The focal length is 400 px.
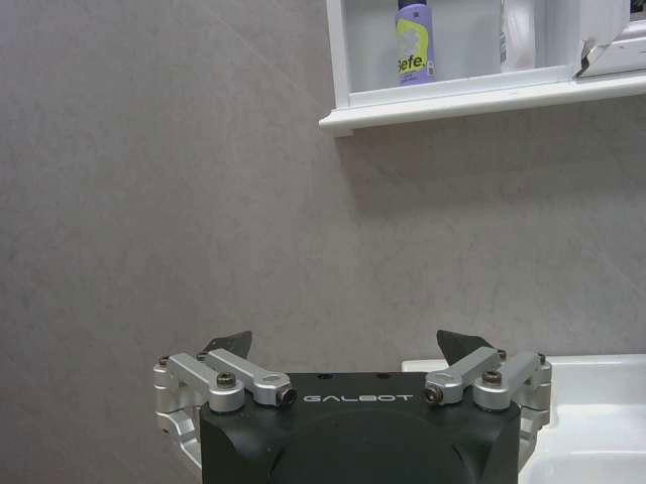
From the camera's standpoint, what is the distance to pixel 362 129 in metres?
0.59

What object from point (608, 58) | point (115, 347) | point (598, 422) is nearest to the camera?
point (608, 58)

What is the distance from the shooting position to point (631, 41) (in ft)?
1.39

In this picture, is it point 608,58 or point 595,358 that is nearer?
point 608,58

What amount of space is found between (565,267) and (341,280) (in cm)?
33.5

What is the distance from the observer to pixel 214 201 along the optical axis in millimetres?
651

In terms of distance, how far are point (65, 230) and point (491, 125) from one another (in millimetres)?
734

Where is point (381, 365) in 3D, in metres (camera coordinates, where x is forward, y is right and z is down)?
(0.665, 0.092, 0.198)

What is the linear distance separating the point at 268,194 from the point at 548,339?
490mm

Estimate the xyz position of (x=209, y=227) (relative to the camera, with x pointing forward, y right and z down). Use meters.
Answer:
(0.661, -0.195, -0.034)

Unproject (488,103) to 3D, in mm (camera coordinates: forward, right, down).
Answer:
(444, 181, -162)

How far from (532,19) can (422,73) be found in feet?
0.46

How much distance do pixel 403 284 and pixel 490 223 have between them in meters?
0.16

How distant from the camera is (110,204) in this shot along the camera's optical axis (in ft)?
2.25

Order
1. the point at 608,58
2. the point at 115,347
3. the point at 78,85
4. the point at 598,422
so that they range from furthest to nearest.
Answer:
1. the point at 115,347
2. the point at 78,85
3. the point at 598,422
4. the point at 608,58

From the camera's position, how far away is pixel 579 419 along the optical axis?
0.56 meters

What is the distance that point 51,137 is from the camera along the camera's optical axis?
0.68 metres

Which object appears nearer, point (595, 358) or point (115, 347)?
point (595, 358)

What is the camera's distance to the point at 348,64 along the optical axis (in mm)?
538

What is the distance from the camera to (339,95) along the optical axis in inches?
19.59

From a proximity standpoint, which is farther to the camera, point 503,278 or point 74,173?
point 74,173

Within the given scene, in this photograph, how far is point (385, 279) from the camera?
0.63m

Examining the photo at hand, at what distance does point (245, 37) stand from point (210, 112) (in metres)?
0.12
